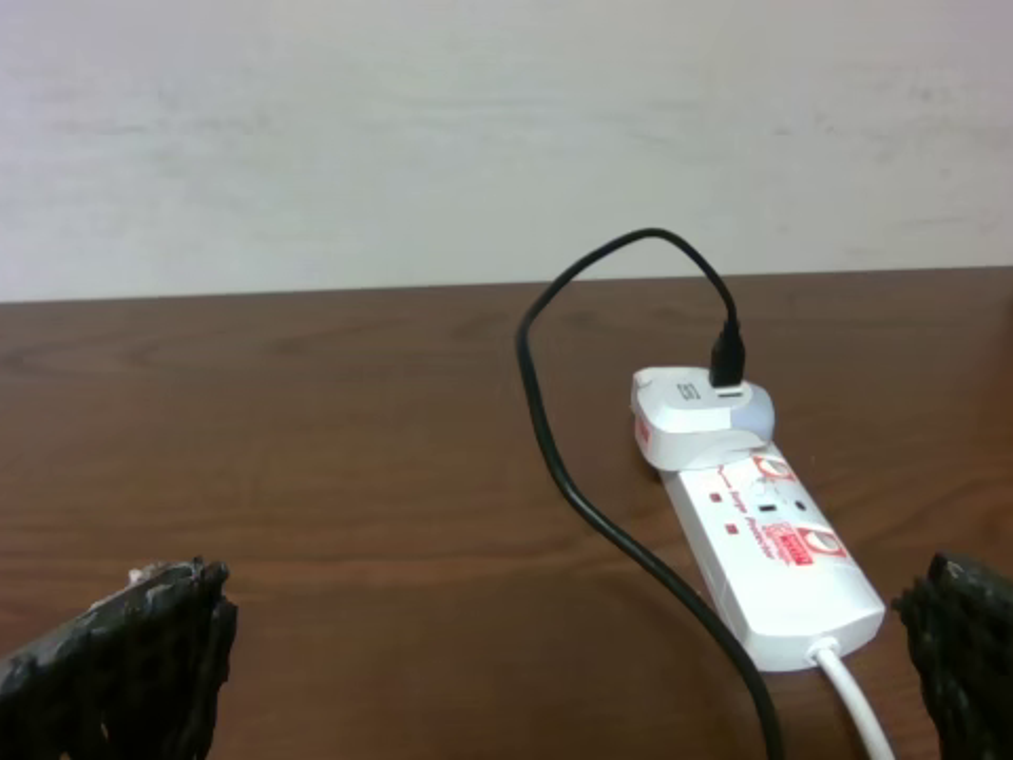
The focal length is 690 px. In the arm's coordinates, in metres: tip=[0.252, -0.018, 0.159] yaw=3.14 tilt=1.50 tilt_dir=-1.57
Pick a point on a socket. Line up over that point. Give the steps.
Socket: at (775, 554)
Going straight down, the gripper lands: below the image
Gap right in the image ~ 0.092 m
Gap up in the image ~ 0.157 m
Image right, in the arm's axes = (cos(yaw), sin(yaw)) = (cos(3.14), sin(3.14)) = (-1.000, 0.002)
Image up, in the arm's axes = (-sin(yaw), cos(yaw)) = (-0.002, -1.000)
Move = gap right * image right + gap up * image up = 0.092 * (-1.000, 0.002) + 0.157 * (-0.002, -1.000) = (-0.092, -0.157) m
New position = tip + move = (0.252, -0.018) + (-0.092, -0.157) = (0.160, -0.175) m
Distance to move = sqrt((-0.092)**2 + (-0.157)**2) = 0.182 m
Lined up to begin with (within 0.02 m)? 0.182 >= 0.02, so no
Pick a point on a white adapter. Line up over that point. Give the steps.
White adapter: at (701, 412)
Going straight down, the gripper lands: below the image
Gap right in the image ~ 0.071 m
Gap up in the image ~ 0.229 m
Image right, in the arm's axes = (cos(yaw), sin(yaw)) = (cos(3.14), sin(3.14)) = (-1.000, 0.002)
Image up, in the arm's axes = (-sin(yaw), cos(yaw)) = (-0.002, -1.000)
Move = gap right * image right + gap up * image up = 0.071 * (-1.000, 0.002) + 0.229 * (-0.002, -1.000) = (-0.071, -0.229) m
New position = tip + move = (0.252, -0.018) + (-0.071, -0.229) = (0.181, -0.247) m
Distance to move = sqrt((-0.071)**2 + (-0.229)**2) = 0.240 m
Lined up to begin with (within 0.02 m)? 0.240 >= 0.02, so no
